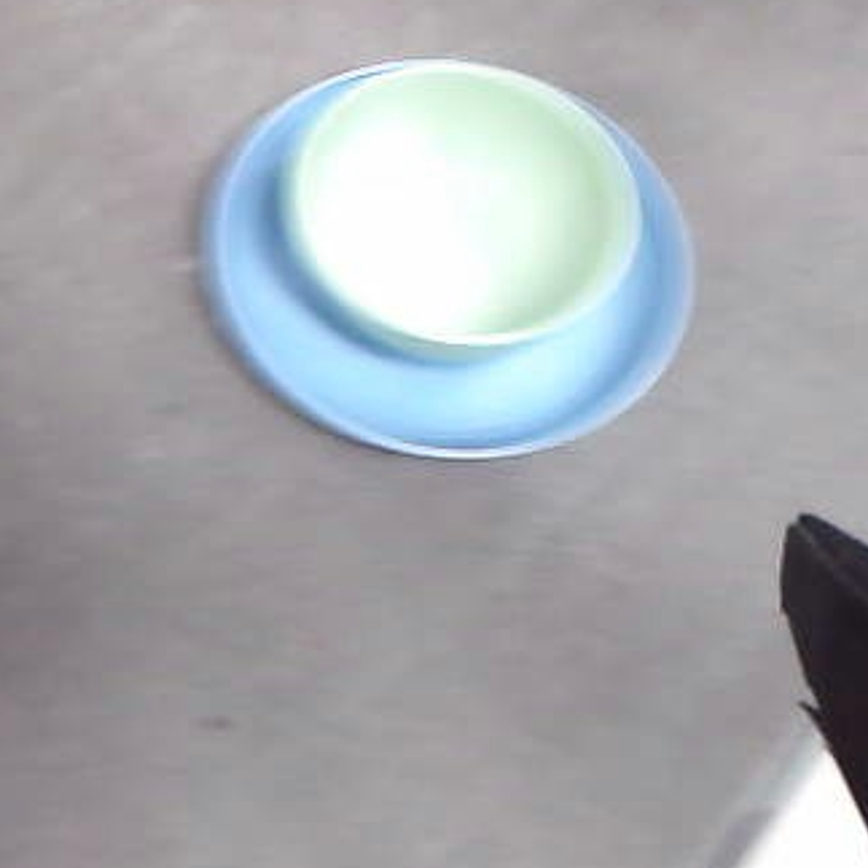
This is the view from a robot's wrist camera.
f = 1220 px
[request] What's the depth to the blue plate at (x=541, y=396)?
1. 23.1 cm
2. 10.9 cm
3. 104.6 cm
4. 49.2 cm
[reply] 4. 49.2 cm
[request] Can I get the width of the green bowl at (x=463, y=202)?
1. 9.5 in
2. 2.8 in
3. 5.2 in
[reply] 3. 5.2 in
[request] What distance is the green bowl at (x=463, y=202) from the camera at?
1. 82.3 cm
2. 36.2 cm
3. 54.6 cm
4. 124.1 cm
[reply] 3. 54.6 cm
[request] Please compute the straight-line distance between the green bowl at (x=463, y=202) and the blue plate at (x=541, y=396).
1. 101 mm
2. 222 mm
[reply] 1. 101 mm
